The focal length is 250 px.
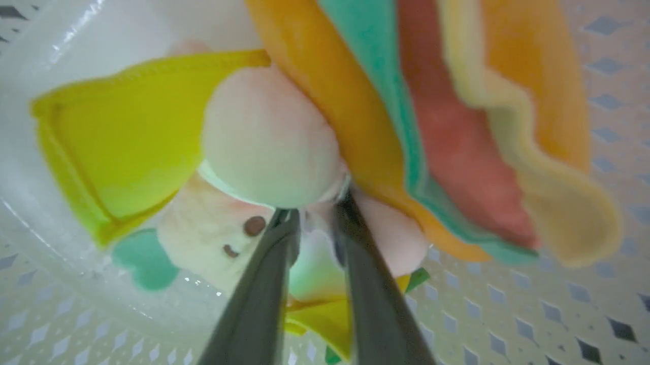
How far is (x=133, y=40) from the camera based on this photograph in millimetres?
101

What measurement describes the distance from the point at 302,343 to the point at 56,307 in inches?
5.51

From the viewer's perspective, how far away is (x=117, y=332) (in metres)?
0.15

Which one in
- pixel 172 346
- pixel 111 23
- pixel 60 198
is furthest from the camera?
pixel 172 346

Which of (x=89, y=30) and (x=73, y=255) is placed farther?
(x=73, y=255)

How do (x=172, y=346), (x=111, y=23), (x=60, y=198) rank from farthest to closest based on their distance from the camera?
(x=172, y=346) > (x=60, y=198) > (x=111, y=23)

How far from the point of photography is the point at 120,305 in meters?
0.15

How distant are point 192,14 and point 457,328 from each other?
0.18 m

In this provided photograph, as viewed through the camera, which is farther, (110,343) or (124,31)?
(110,343)

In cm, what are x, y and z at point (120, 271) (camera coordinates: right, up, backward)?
(-12.8, -6.1, -15.3)

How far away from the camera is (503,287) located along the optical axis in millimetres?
105

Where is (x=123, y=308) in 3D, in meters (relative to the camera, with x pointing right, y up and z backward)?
(-0.129, -0.086, -0.155)

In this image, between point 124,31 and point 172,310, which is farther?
point 172,310

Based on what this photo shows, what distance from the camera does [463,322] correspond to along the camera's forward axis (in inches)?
4.24

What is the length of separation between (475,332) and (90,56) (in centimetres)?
20.4

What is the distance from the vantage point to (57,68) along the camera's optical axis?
10.3 cm

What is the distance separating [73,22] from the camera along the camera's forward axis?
0.10 m

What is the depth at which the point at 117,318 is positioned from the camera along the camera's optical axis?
0.15m

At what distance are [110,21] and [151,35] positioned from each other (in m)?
0.02

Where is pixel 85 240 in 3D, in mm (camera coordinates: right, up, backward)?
(-141, -38, -143)

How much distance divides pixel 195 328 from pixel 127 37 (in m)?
0.17

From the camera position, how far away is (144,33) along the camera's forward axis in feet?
0.33
